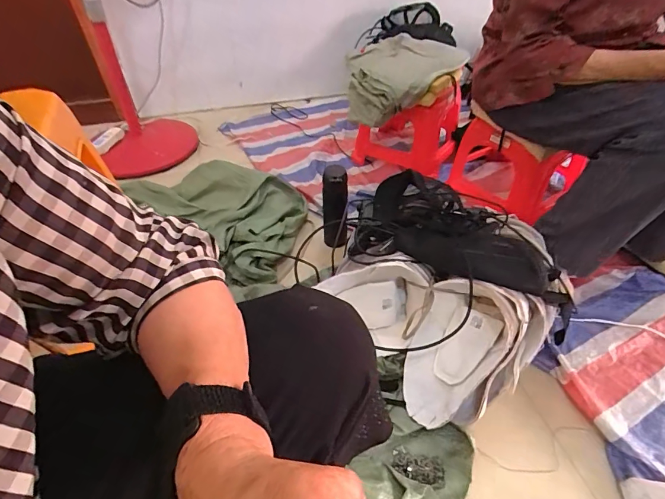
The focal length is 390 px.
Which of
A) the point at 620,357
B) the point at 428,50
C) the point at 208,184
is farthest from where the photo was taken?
the point at 428,50

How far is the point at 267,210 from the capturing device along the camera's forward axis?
44.31 inches

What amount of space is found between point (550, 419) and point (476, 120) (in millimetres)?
763

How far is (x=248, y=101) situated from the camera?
188.0 centimetres

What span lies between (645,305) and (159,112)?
1.909 m

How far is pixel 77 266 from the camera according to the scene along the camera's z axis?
9.92 inches

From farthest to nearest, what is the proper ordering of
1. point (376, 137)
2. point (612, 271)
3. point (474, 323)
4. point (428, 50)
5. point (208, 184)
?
point (376, 137), point (428, 50), point (208, 184), point (612, 271), point (474, 323)

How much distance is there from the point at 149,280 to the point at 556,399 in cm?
75.6

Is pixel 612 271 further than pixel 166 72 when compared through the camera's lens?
No

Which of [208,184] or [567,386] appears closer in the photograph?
[567,386]

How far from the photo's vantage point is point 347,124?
1677mm

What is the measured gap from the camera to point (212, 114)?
1813 millimetres

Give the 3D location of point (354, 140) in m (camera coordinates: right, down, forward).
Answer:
(0.090, -0.445, 1.586)

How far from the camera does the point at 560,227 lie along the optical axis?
890 millimetres

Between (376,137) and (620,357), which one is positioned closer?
(620,357)

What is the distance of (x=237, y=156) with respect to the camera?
155.3 cm

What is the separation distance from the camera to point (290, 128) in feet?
5.573

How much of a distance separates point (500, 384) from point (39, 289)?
0.667 m

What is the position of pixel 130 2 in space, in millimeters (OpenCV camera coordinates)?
(-707, -862, 1362)

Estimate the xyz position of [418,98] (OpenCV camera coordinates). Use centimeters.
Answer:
(25.1, -44.3, 114.2)

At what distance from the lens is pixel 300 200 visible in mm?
1208

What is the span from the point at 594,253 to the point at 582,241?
38mm

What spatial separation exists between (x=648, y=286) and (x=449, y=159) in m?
0.662
